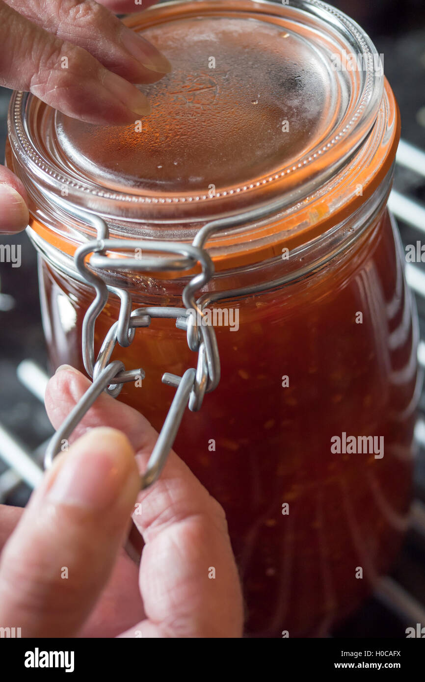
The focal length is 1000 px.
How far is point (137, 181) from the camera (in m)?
0.279
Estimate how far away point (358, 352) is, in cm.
29.8
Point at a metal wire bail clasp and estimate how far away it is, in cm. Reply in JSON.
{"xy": [126, 336], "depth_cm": 26.1}
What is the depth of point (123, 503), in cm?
22.9
